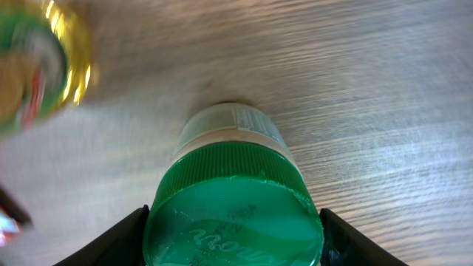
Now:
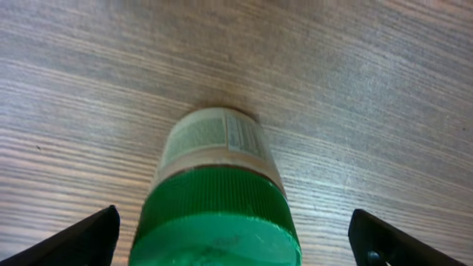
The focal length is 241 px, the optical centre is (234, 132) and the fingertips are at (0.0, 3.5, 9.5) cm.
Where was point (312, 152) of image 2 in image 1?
[342, 152]
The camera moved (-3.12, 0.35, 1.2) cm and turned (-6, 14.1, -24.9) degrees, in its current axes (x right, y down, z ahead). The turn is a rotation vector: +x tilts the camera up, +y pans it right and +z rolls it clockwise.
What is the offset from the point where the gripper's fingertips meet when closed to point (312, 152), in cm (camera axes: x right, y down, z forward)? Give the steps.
Same point in image 1: (342, 152)
Lens distortion: small
Corrected for the turn = (342, 152) rotated by (6, -14.1, 24.9) degrees = (266, 155)
Shift in x = 266 - 312 = -46 px
Pixels from centre = 266 - 234 = 32 px
Depth = (focal length × move right - pixels from centre × move ahead) / shift = (241 × (-3.12) - 32 × 1.2) / (-46) = (-751.92 - 38.4) / (-46) = -790.32 / (-46) = 17.2 cm
Right of the camera ≈ 5.7 cm
Down from the camera ≈ 1.5 cm
Offset = (right, down, depth) - fingertips = (5.7, 1.5, 17.2) - (0.0, 3.5, 9.5) = (5.7, -2.0, 7.7) cm
Would closing now pinch that exact spot? no
